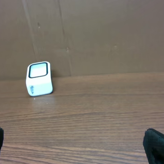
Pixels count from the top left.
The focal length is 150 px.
### For a two-finger grasp, how wide is the white scanner near column 39, row 78, in cm? Tell me briefly.
9 cm, roughly.

### distance camera the white scanner near column 39, row 78
Answer in cm. Tell me briefly.
It's 51 cm away.

